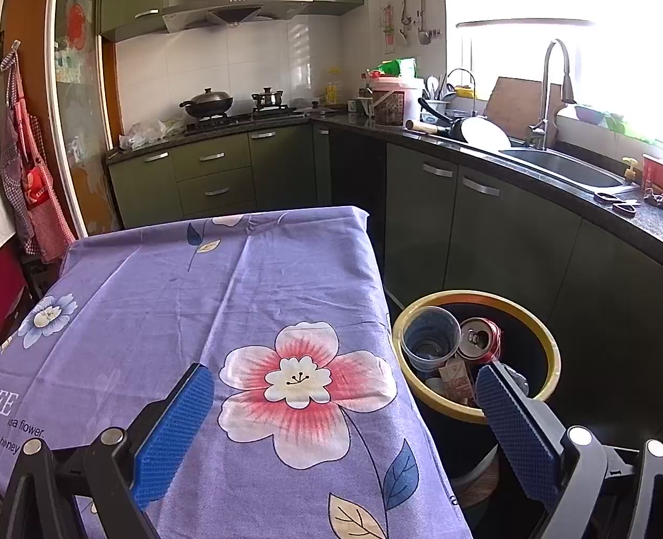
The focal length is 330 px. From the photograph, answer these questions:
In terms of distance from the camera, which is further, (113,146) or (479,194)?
(113,146)

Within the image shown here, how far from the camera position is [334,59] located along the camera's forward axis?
216.5 centimetres

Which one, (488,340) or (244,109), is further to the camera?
(244,109)

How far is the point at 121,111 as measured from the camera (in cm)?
175.5

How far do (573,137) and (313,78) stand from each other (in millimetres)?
1920

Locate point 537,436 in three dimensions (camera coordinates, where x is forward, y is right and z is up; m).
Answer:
(0.064, 0.053, -0.043)

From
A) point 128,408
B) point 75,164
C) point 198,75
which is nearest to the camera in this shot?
point 128,408

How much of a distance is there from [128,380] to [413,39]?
205.3 centimetres

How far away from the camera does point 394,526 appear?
17.0 cm

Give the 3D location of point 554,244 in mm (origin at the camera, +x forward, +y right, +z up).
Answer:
(591, 488, 59)

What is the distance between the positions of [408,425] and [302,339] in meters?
0.146

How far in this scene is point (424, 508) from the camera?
0.595 feet

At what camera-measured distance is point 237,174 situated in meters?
1.856

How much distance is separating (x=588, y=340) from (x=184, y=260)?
2.708 feet

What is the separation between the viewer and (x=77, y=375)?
287mm

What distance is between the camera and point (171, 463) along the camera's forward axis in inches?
2.88

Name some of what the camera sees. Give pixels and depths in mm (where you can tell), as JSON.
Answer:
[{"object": "bin", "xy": [474, 414]}, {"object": "grey-blue cup", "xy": [429, 337], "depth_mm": 448}, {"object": "red can", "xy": [479, 340], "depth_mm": 383}, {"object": "small brown carton", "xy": [455, 376], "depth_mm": 396}]

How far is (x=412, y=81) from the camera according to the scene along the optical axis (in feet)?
3.709
